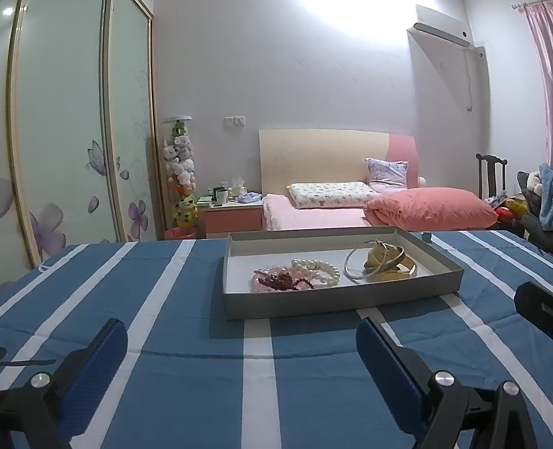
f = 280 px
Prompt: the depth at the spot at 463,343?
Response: 0.23 m

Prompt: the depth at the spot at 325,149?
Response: 2.30 m

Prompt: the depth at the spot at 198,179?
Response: 2.33 m

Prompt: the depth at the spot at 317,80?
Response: 2.20 m

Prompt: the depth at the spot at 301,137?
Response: 2.27 m

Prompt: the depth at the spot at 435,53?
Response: 2.18 m

